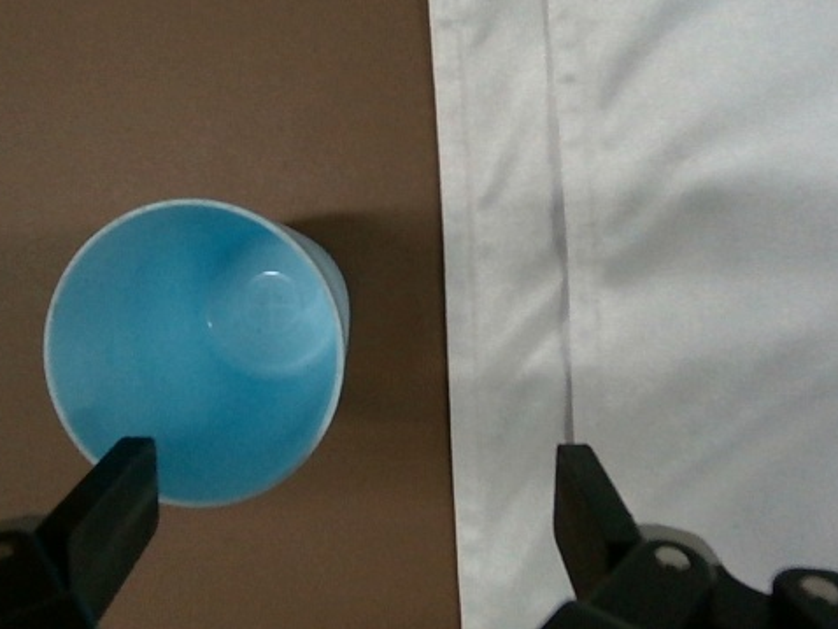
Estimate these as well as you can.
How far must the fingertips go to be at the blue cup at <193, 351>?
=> 9.8 cm
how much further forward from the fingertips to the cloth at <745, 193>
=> 7.8 cm
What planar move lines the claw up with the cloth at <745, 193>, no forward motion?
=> Right 13.1 cm / up 6.4 cm
